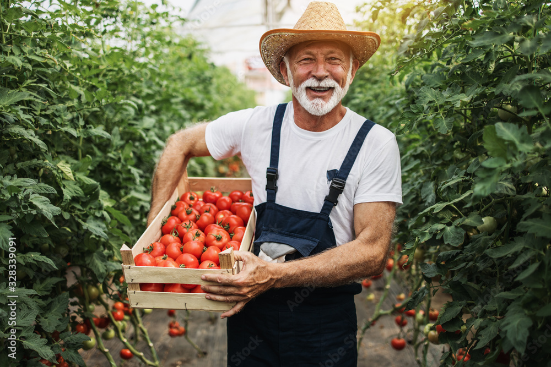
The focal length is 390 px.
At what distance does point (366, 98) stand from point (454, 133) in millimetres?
2306

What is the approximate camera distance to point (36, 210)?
1592 mm

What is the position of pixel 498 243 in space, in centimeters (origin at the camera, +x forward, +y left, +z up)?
(154, -88, -24)

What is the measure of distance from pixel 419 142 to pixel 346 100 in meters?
4.46

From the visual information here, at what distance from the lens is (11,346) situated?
1.59m

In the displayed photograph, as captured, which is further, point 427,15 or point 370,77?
point 370,77

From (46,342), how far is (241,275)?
96cm

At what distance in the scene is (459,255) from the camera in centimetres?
161

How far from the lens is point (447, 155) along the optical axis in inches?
79.6

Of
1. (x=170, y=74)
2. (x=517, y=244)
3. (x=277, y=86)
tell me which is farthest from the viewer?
(x=277, y=86)

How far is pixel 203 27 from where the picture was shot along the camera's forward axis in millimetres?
9977

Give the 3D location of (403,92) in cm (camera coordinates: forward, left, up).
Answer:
(273, -90, 64)

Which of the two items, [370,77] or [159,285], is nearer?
[159,285]

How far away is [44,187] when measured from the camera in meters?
1.68

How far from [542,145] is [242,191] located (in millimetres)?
1726

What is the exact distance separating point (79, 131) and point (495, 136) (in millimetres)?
2005

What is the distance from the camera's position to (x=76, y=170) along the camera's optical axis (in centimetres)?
209

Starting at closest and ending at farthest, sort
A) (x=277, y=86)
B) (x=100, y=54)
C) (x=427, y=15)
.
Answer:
(x=427, y=15), (x=100, y=54), (x=277, y=86)

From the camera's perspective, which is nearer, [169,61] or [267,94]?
[169,61]

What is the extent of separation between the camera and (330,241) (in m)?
1.89

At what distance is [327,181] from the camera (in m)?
1.93

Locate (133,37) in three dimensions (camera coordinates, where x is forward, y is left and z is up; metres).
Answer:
(3.19, 1.17, 1.20)

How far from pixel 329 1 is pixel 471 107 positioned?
95cm
